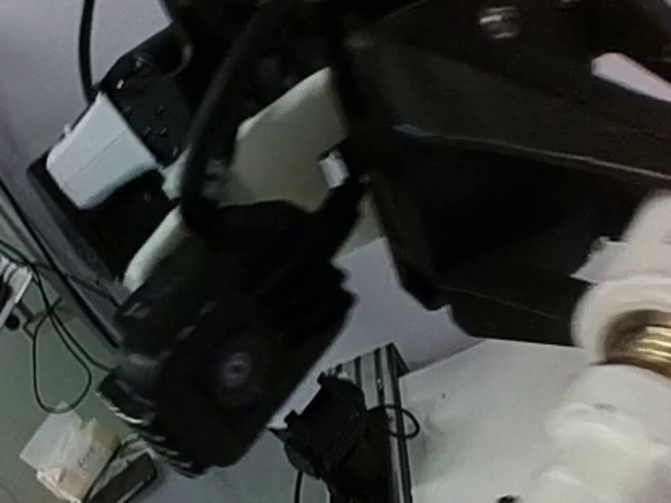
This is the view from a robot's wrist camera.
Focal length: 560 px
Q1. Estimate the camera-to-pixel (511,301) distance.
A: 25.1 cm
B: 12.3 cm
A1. B

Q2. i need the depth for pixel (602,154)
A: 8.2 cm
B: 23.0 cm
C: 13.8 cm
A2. A

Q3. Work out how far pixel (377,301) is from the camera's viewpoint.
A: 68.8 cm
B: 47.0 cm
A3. A

